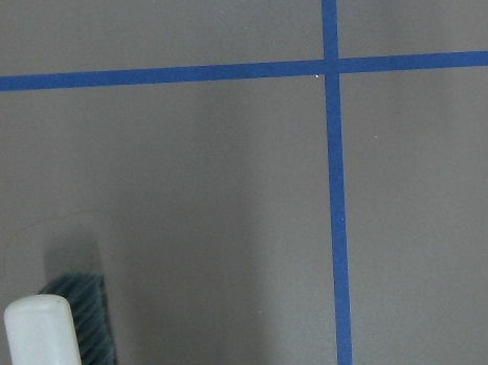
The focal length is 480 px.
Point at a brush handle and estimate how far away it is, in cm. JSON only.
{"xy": [39, 321], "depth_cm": 27.0}
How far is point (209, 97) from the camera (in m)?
0.323
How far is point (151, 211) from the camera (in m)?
0.326
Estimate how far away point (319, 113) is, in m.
0.322
